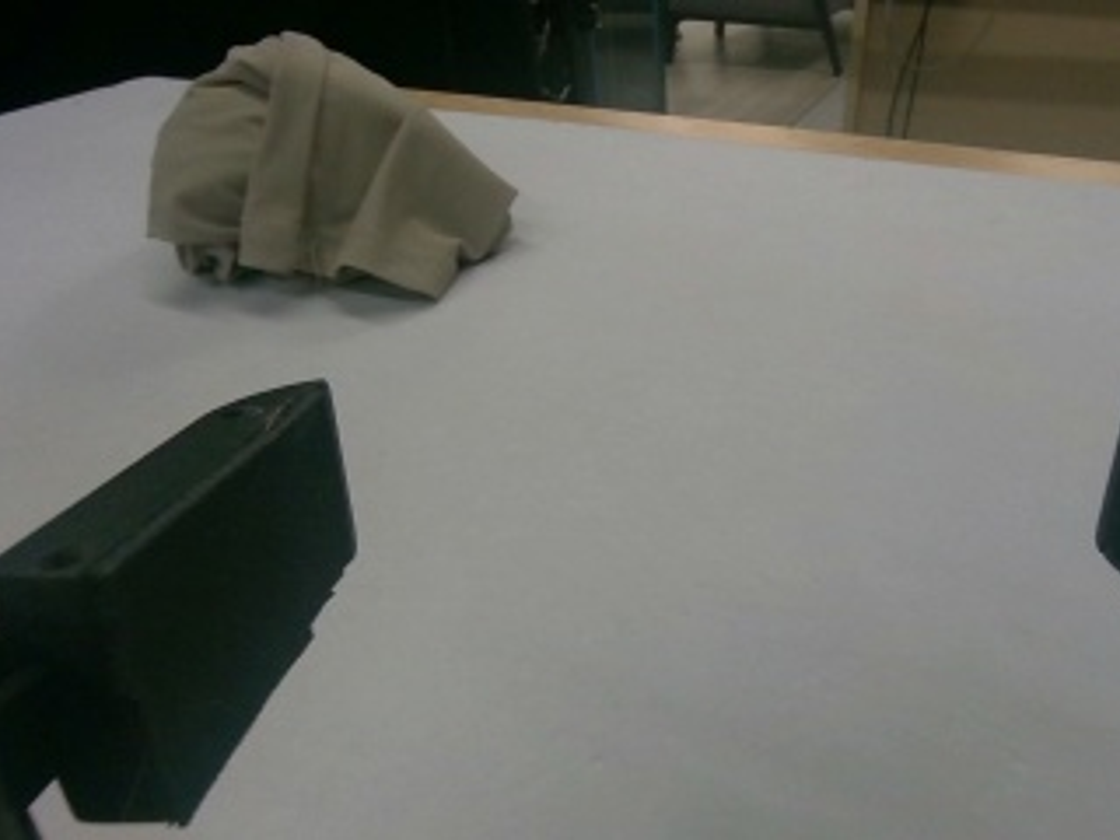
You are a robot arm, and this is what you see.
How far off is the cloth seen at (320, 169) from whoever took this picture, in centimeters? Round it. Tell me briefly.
About 30 cm.

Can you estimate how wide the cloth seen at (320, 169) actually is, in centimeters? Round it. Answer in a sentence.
I'd estimate 9 cm.

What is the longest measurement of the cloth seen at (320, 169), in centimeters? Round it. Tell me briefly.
About 14 cm.

